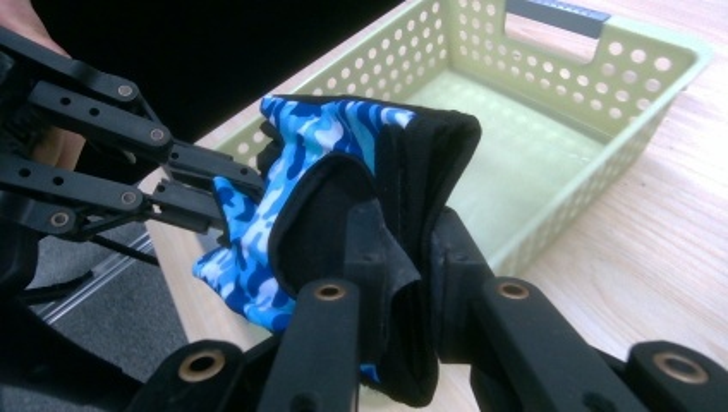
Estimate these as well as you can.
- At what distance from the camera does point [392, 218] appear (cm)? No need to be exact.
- ~9 centimetres
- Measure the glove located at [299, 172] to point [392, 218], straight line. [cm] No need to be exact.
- ~4 centimetres
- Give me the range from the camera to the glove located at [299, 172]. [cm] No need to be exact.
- ~12 centimetres
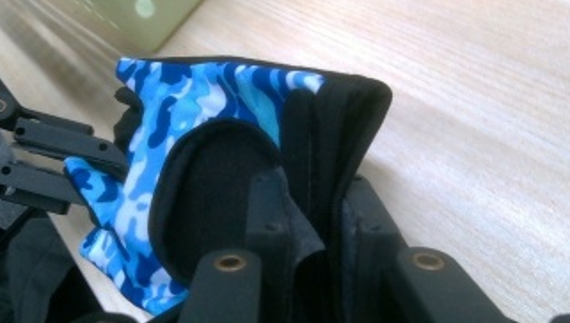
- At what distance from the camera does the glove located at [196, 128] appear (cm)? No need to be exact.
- ~11 centimetres
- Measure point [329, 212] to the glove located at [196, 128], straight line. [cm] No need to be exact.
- ~5 centimetres
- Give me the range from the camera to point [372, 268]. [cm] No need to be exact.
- ~8 centimetres
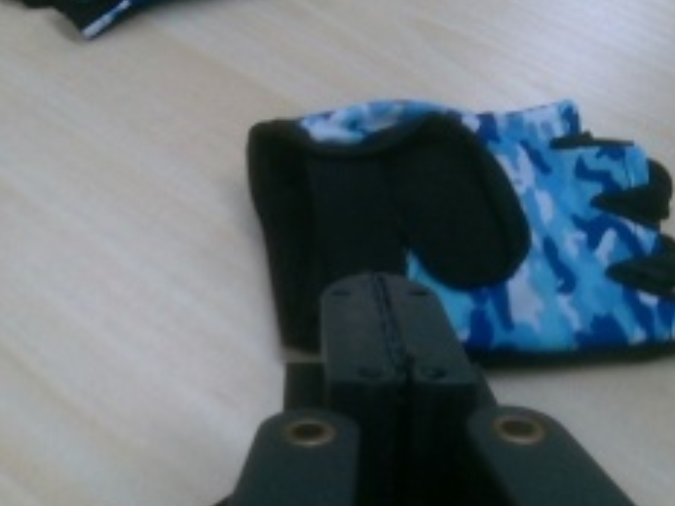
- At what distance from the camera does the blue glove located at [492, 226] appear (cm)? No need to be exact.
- ~17 centimetres
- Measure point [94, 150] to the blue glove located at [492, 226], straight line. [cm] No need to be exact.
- ~12 centimetres
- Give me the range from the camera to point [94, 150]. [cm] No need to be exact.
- ~20 centimetres
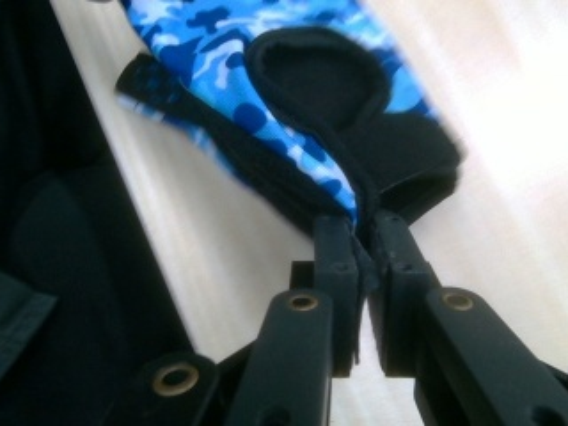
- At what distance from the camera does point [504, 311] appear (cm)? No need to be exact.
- ~15 centimetres
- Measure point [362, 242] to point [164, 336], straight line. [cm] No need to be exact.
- ~18 centimetres
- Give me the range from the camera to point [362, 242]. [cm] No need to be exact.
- ~9 centimetres
